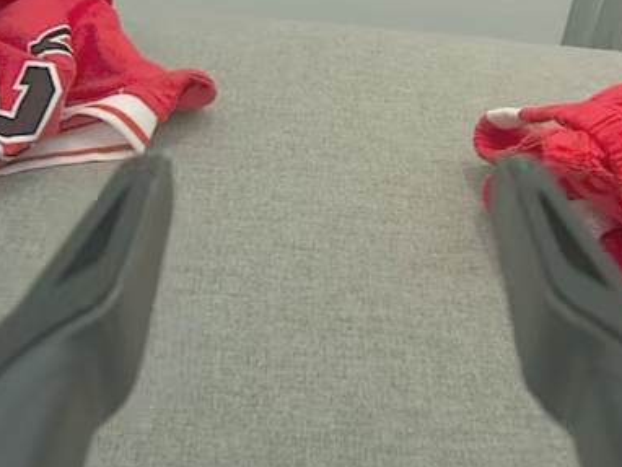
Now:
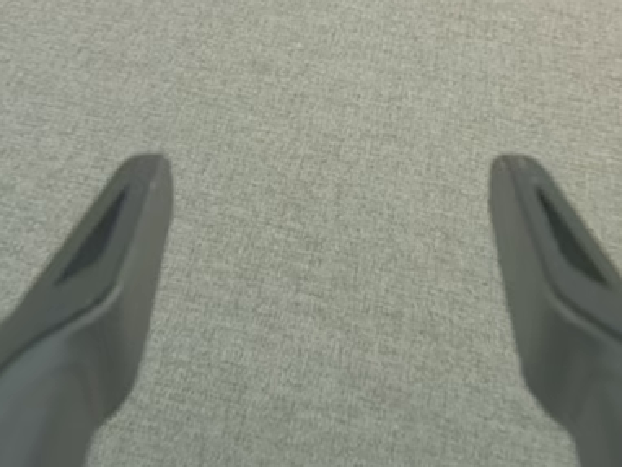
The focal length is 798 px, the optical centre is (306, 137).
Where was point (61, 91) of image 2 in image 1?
out of view
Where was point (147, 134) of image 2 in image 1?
out of view
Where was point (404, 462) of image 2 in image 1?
out of view
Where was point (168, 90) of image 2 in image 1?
out of view
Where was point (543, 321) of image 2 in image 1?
on the gripper
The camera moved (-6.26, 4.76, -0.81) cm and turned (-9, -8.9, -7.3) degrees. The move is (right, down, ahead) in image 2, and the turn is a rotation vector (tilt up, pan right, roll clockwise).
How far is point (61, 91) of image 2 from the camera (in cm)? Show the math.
Same point in image 1: out of view, so can't triangulate
Estimated depth ≈ 27.6 cm
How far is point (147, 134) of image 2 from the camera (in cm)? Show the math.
Same point in image 1: out of view, so can't triangulate
Estimated depth ≈ 26.4 cm
